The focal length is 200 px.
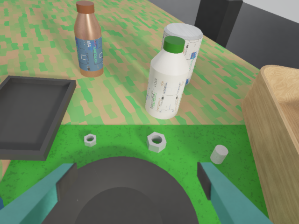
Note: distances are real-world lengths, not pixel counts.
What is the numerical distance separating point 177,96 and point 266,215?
7.68 inches

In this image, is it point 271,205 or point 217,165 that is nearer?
point 271,205

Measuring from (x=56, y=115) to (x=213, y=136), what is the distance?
9.91 inches

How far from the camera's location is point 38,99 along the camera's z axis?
1.117 ft

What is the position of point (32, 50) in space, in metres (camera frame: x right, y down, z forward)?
(-0.277, -0.146, 0.467)

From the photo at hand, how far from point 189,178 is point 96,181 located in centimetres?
12.0

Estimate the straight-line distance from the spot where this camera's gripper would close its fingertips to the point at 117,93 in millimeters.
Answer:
279

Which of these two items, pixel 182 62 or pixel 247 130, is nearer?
pixel 182 62

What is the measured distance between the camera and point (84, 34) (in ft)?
1.149

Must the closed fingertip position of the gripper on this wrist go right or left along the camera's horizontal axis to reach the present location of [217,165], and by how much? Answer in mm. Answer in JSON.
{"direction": "right", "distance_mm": 105}

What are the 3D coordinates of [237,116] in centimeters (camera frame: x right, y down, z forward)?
(16.4, 0.9, 36.9)

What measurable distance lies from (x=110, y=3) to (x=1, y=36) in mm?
462

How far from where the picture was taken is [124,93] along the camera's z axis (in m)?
0.385

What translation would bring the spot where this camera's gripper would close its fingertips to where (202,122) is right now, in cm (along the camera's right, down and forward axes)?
(10.1, -1.6, 22.9)

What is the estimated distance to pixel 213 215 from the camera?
0.232 m

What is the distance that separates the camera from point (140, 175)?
0.812 ft

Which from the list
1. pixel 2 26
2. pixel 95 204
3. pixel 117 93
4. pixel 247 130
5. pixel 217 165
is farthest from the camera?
pixel 2 26

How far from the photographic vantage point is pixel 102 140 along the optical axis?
0.295 metres

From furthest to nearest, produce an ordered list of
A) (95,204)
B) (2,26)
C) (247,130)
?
(2,26) → (247,130) → (95,204)

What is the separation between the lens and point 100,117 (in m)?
0.330

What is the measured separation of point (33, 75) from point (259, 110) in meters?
0.423

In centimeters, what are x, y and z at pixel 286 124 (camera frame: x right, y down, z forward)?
(16.9, 1.6, 24.3)

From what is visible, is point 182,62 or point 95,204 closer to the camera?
point 95,204

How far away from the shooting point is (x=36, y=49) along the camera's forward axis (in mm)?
474

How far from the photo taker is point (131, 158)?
25.9 cm

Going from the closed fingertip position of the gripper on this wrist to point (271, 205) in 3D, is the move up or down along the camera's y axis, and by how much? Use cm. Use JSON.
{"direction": "down", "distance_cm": 7.7}

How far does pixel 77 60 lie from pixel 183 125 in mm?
291
